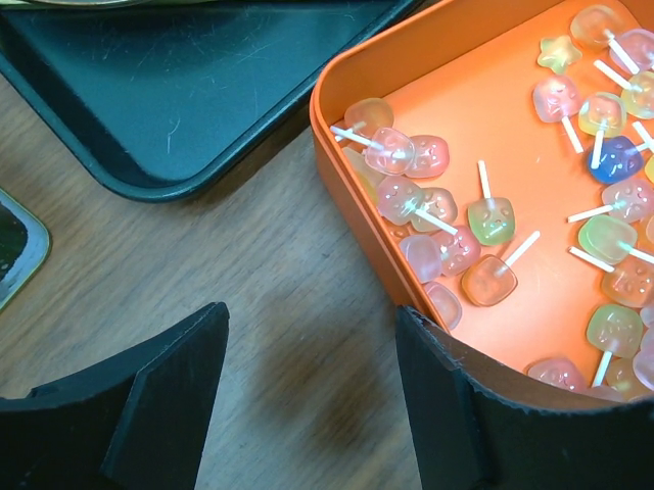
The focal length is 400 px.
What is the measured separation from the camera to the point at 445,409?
0.090m

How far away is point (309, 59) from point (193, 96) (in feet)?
0.202

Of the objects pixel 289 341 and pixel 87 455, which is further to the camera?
pixel 289 341

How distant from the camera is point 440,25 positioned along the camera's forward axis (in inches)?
6.40

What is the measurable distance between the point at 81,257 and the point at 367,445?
0.530ft

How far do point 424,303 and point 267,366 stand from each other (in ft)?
0.280

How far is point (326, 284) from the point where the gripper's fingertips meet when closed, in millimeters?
41

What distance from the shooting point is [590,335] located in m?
0.172

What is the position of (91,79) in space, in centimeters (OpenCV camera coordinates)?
(-12.4, -8.7, 20.2)

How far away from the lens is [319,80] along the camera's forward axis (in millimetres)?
148

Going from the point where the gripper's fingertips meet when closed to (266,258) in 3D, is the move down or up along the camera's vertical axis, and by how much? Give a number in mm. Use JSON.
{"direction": "up", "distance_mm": 19}

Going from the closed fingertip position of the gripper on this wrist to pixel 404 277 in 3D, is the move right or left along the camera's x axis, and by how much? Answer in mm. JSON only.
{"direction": "right", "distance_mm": 33}

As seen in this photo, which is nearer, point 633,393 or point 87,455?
point 87,455

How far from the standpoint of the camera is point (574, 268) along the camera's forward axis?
17.8 cm

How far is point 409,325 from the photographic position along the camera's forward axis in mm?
129

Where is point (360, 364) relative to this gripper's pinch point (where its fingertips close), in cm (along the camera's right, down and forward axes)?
(2.0, 2.9, 3.5)

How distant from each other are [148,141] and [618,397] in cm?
24.5

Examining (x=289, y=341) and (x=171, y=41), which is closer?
(x=289, y=341)

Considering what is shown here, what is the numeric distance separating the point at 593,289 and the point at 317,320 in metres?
0.125

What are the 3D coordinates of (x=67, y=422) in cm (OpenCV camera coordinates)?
(-3.9, 2.5, 5.8)

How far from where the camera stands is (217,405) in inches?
7.11

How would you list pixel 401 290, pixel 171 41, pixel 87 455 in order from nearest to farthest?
1. pixel 87 455
2. pixel 401 290
3. pixel 171 41

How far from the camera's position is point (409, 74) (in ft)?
0.607

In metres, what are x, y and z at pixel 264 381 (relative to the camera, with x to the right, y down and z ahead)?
(-0.032, 0.061, 0.182)

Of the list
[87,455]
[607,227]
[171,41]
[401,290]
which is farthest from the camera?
[171,41]

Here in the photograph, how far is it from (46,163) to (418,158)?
0.184 metres

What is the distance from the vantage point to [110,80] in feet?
0.663
